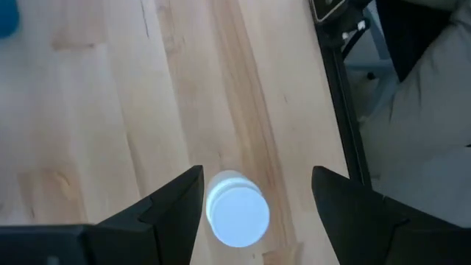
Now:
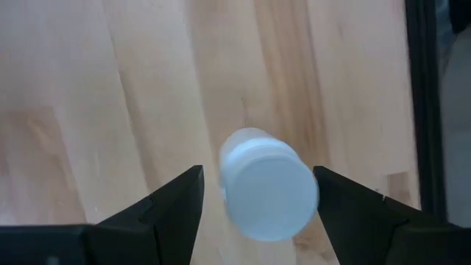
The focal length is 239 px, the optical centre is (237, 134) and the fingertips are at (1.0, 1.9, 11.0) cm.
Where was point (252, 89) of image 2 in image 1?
[225, 143]
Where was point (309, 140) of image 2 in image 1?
[270, 180]
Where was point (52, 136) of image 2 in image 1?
[71, 184]
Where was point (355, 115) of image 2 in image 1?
[302, 160]
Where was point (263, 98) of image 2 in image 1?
[233, 149]
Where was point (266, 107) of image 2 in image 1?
[236, 155]
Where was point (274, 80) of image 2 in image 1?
[240, 136]
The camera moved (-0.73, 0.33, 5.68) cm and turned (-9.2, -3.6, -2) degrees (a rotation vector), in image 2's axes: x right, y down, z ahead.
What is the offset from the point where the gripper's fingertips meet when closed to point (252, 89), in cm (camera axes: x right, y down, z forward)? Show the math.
Same point in image 1: (225, 143)
Lens distortion: small
Without the rotation = (225, 143) rotated by (9.2, 3.6, 2) degrees = (240, 104)
Parallax in y = 104 - 89 = 15 px
Pixels from centre = 104 - 134 = -30 px
Depth = (focal length · move down - pixels from centre · move ahead) / parallax = (239 · 0.33 - (-30) · 5.68) / 15 = (78.87 - (-170.4)) / 15 = 249.27 / 15 = 16.6 cm
Right of the camera = (x - centre x) · depth / focal length = (252 - 237) · 16.6 / 239 = 1.0 cm
Down from the camera = (y - centre y) · depth / focal length = (89 - 134) · 16.6 / 239 = -3.1 cm
Offset = (right, down, depth) - fingertips = (1.0, -3.1, 16.6) - (1.0, 1.9, 11.0) = (0.0, -5.0, 5.6) cm
If I closed now, would that point be between the fingertips? no
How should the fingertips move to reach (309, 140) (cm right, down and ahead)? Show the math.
Same point in image 1: (270, 180)
Lens distortion: small
Without the rotation = (270, 180) rotated by (9.2, 3.6, 2) degrees = (284, 143)
Parallax in x = 284 - 309 = -25 px
Pixels from centre = 284 - 237 = 47 px
Depth = (focal length · move right - pixels from centre · move ahead) / parallax = (239 · (-0.73) - 47 · 5.68) / (-25) = (-174.47 - 266.96) / (-25) = -441.43 / (-25) = 17.7 cm
Right of the camera = (x - centre x) · depth / focal length = (309 - 237) · 17.7 / 239 = 5.3 cm
Down from the camera = (y - centre y) · depth / focal length = (140 - 134) · 17.7 / 239 = 0.4 cm
Offset = (right, down, depth) - fingertips = (5.3, 0.4, 17.7) - (1.0, 1.9, 11.0) = (4.3, -1.5, 6.7) cm
If I closed now, would that point be between the fingertips? no
